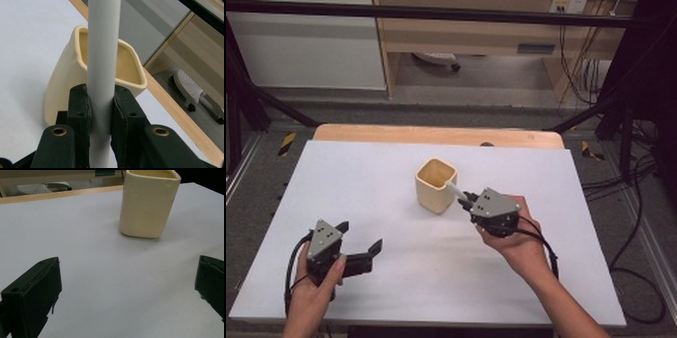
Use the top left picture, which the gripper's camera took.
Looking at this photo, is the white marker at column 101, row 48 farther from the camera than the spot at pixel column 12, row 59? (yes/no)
No
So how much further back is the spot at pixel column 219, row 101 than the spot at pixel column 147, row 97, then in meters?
0.923 metres
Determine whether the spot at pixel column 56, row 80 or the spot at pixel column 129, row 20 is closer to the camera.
The spot at pixel column 56, row 80
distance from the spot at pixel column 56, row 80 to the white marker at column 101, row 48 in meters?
0.148 metres
